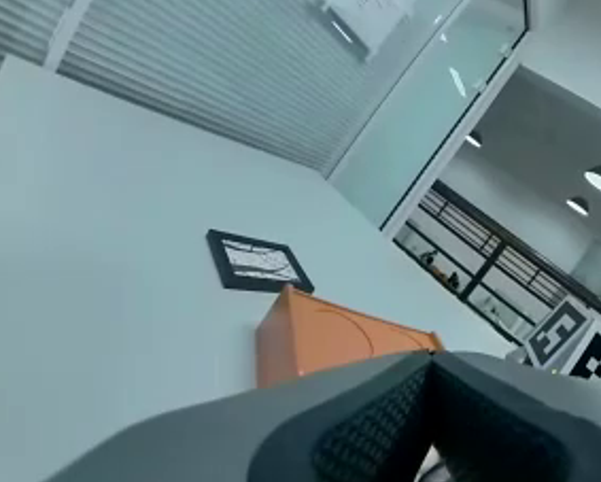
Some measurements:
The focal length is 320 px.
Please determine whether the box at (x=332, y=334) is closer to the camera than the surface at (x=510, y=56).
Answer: yes
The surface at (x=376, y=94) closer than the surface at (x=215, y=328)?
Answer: no
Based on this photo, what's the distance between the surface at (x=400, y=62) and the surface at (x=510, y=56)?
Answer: 1.298 meters
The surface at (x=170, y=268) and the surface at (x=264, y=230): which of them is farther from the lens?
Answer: the surface at (x=264, y=230)
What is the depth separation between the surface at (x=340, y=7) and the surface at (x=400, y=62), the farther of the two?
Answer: 0.320 meters
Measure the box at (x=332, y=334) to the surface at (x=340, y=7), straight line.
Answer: 0.967 meters
